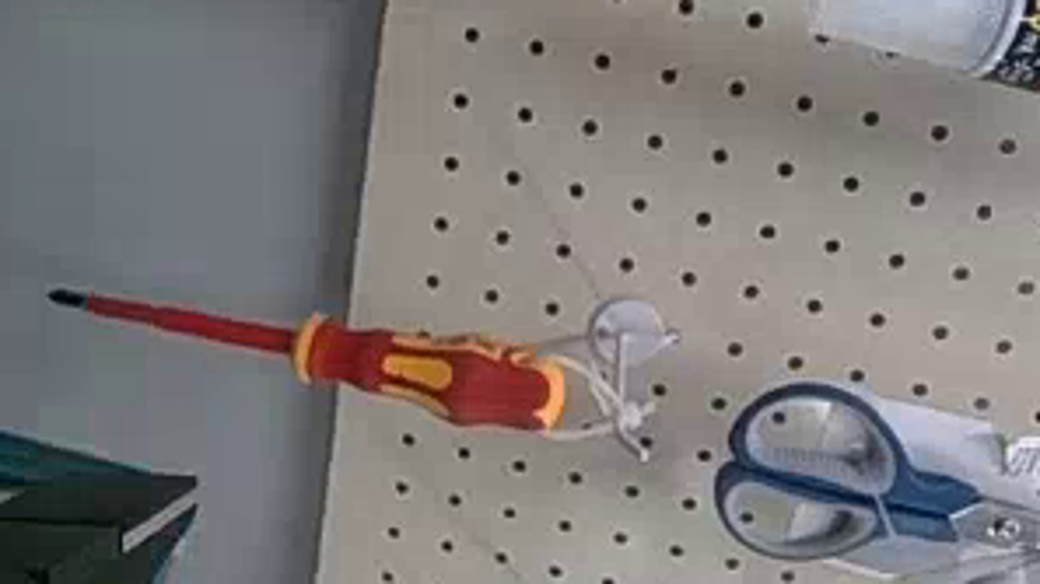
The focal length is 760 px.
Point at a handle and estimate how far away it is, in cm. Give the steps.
Position in the image: (467, 375)
Endpoints: (297, 358), (561, 393)
Apparent size = √((561 - 297)² + (393 - 358)²) = 266 px
True size ≈ 9.5 cm
Distance = focal length · true size / apparent size = 760 · 9.5 / 266 = 27.1 cm
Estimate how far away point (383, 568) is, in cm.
40.6
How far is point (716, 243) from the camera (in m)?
0.338
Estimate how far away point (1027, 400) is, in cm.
34.1
